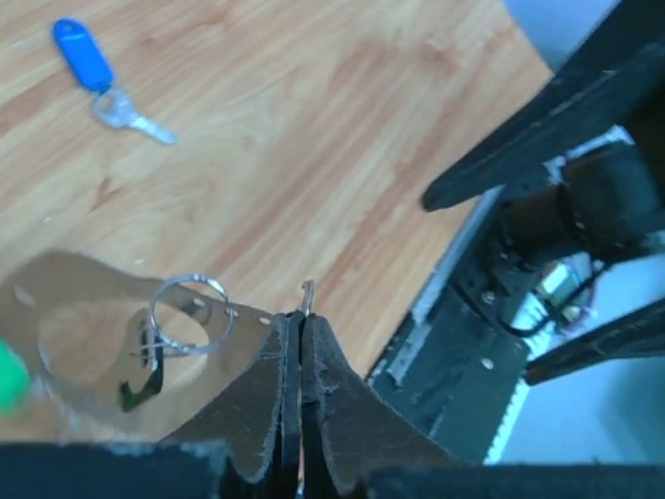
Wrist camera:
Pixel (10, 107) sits 0.33 m from the camera.
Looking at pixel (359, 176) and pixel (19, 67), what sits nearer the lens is pixel (19, 67).
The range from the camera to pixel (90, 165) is 0.35 m.
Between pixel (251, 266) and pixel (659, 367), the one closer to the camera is pixel (251, 266).
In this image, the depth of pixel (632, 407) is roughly 0.61 m.
